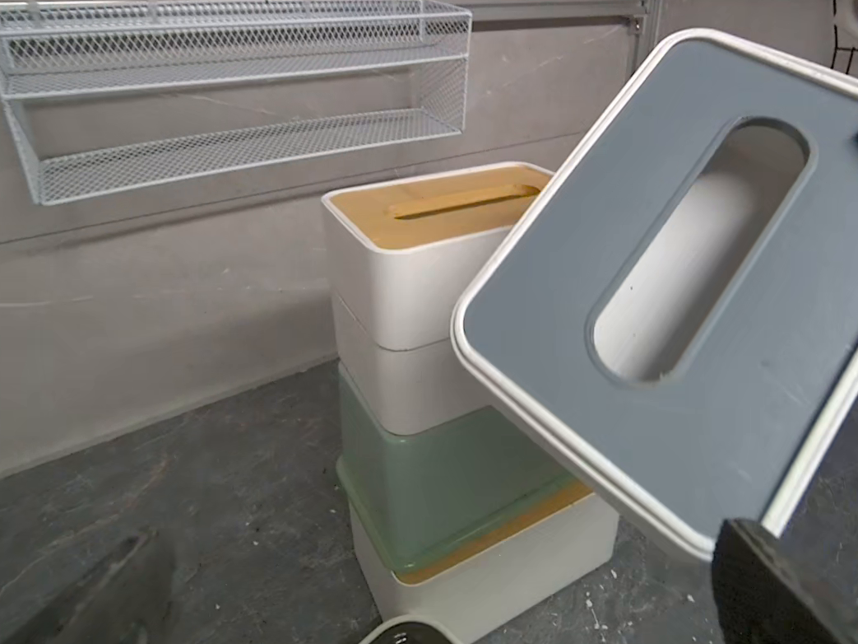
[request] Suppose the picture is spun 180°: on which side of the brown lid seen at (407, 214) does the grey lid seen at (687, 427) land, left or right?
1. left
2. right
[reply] 1
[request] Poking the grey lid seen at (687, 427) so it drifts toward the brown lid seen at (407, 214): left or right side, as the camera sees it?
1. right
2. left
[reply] 1
